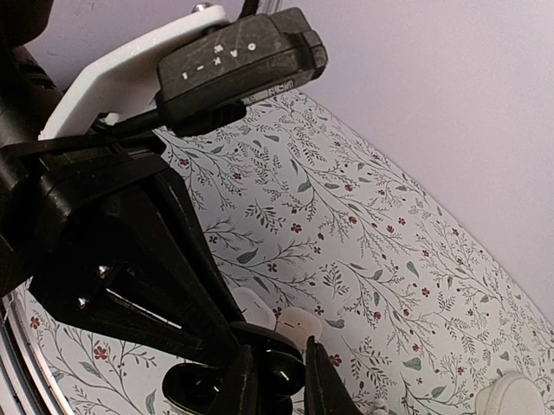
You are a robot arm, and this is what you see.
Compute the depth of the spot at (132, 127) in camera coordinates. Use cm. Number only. 9.3
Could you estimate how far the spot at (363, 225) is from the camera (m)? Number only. 0.475
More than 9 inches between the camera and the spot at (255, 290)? Yes.
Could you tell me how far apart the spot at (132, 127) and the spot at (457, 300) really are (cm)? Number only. 52.3
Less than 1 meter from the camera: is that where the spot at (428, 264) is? Yes.
